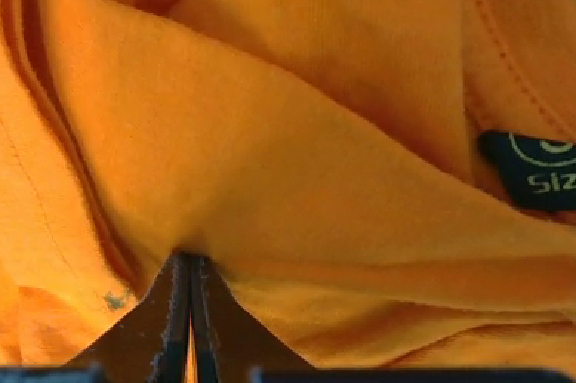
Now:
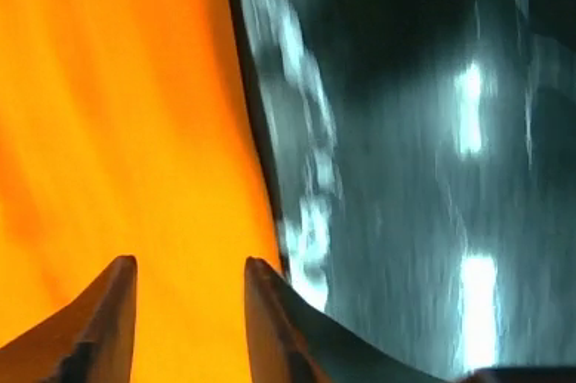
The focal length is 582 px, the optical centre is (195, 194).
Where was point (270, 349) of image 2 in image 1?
on the gripper
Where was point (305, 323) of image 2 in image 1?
on the gripper
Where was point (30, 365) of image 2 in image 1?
on the gripper
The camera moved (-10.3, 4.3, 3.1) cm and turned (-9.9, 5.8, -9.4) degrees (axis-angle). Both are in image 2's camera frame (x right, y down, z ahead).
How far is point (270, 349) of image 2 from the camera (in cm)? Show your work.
In image 1: it moves with the camera, so can't triangulate
Depth ≈ 10.4 cm
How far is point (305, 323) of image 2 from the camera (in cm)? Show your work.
In image 1: it moves with the camera, so can't triangulate
Depth ≈ 9.8 cm
